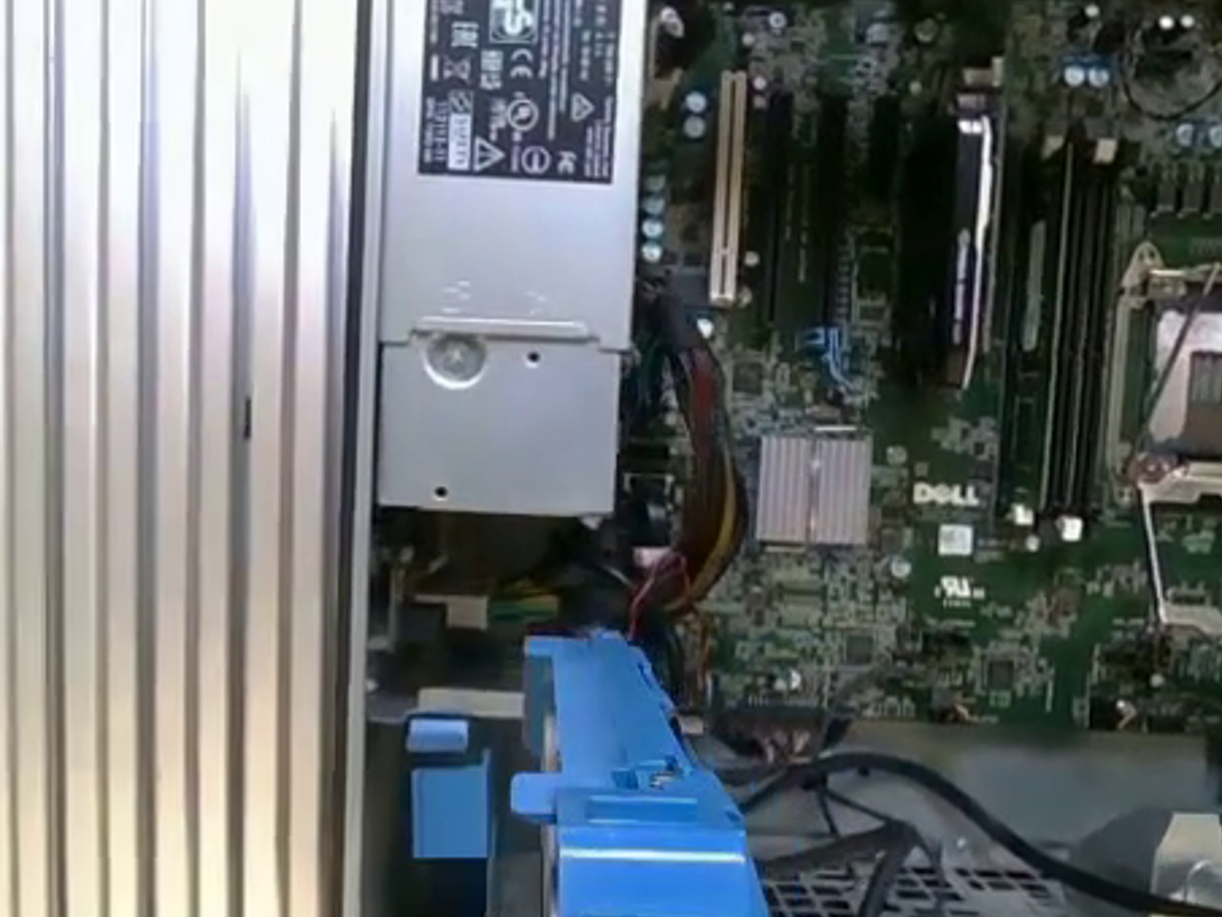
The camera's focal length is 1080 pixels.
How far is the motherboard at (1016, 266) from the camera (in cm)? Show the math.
Actual size ≈ 28.7 cm
Edge pixels: (1016, 1), (1016, 720)
Size in the image = 720 - 1 = 719 px
Distance = focal length · actual size / size in the image = 1080 · 28.7 / 719 = 43.1 cm
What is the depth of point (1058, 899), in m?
0.413
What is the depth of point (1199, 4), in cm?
41.1
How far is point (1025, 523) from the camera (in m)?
0.426
